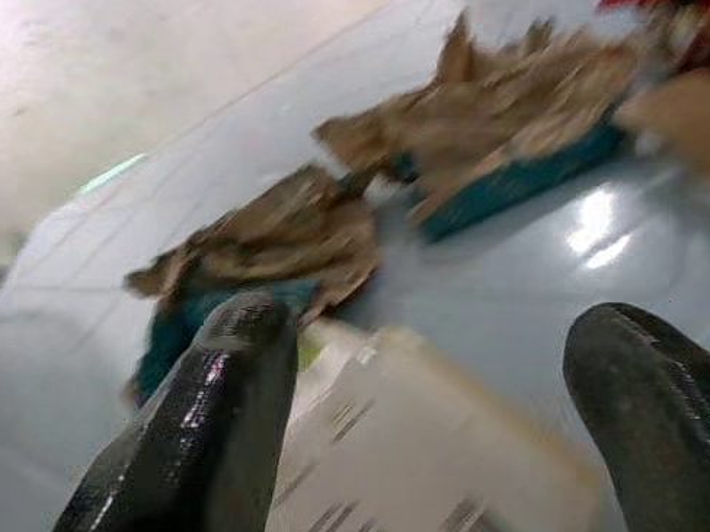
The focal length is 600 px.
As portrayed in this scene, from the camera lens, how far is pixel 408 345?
7.11 inches

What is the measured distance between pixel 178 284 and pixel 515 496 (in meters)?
0.170

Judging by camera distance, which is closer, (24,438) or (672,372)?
(672,372)

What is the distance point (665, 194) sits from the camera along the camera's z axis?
0.632 ft

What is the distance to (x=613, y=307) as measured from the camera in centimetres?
9.6

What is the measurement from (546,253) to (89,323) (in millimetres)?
305

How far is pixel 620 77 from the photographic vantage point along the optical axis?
0.248 m

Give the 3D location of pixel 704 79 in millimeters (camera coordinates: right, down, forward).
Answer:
(124, -66, 201)

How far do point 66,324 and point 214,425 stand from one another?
0.392 metres

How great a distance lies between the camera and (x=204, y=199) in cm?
46.9

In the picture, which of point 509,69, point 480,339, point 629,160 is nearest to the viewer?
point 480,339

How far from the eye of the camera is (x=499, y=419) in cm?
14.2

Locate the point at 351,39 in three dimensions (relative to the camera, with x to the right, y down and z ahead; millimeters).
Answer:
(-3, -245, 648)

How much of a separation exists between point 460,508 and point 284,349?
2.45 inches

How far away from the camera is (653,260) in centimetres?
17.4

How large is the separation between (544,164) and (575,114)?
27 millimetres

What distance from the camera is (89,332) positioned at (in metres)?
0.378

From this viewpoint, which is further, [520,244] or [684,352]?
[520,244]

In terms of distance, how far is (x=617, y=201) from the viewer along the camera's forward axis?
203 millimetres

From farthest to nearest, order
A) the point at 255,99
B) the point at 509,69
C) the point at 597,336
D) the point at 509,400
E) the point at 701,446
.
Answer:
the point at 255,99
the point at 509,69
the point at 509,400
the point at 597,336
the point at 701,446

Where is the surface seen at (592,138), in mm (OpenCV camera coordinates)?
(92, -49, 222)

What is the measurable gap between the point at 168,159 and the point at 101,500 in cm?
63.6

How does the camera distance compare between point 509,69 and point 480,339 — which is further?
point 509,69
